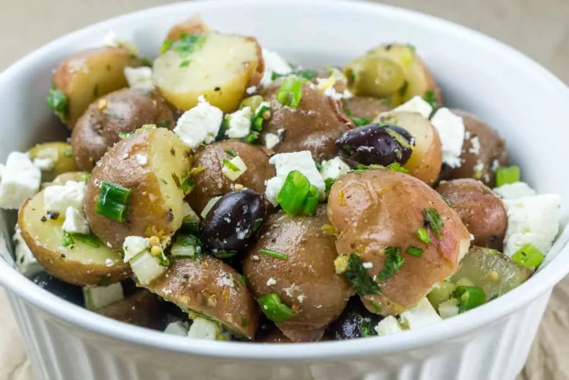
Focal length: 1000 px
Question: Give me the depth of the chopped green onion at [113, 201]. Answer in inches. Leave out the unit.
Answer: 12.5

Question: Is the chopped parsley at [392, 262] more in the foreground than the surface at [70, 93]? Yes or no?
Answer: Yes.

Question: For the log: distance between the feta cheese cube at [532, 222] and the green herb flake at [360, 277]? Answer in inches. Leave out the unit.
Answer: 3.1

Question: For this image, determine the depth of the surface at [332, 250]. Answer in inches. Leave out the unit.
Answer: 12.4

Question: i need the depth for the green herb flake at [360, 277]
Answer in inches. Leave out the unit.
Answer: 12.0

